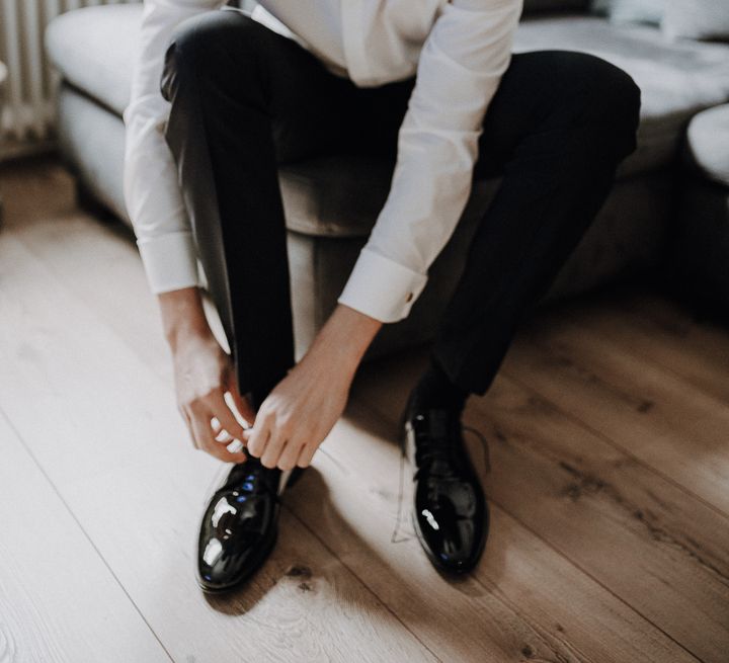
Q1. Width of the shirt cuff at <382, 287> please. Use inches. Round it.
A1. I'd say 4 inches.

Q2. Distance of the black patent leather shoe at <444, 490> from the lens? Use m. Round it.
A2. The black patent leather shoe at <444, 490> sits about 1.70 meters away.

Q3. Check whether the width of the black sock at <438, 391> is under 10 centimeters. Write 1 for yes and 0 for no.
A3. 1

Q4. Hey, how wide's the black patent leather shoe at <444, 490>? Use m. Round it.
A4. roughly 0.09 meters

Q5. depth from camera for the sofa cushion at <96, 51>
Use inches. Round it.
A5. About 93 inches from the camera.

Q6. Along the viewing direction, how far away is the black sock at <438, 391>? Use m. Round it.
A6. I'd estimate 1.79 meters.

